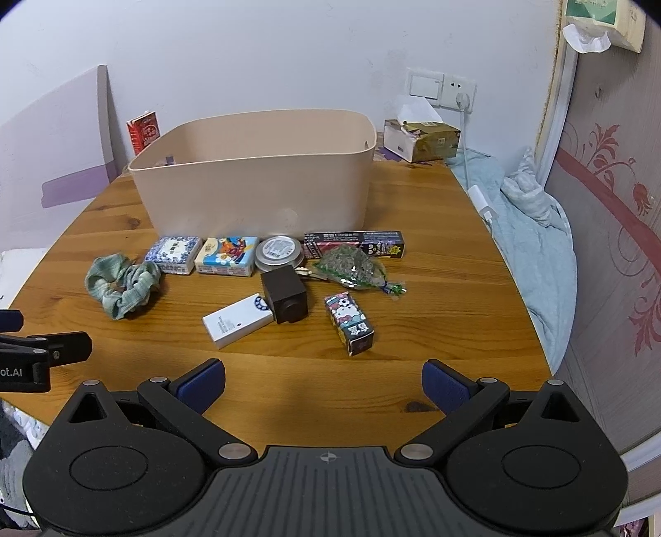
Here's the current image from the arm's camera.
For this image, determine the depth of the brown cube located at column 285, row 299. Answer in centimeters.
About 26.7 centimeters.
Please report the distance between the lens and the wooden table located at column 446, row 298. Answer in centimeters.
About 30.6 centimeters.
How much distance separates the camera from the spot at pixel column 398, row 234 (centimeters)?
About 34.2 centimeters.
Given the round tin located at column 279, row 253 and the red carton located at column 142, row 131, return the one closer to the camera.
The round tin.
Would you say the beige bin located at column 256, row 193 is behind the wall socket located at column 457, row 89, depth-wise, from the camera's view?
No.
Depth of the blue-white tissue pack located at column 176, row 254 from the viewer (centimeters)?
About 32.3 centimeters.
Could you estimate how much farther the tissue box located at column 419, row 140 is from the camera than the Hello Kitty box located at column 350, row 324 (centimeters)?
About 25.5 centimeters.
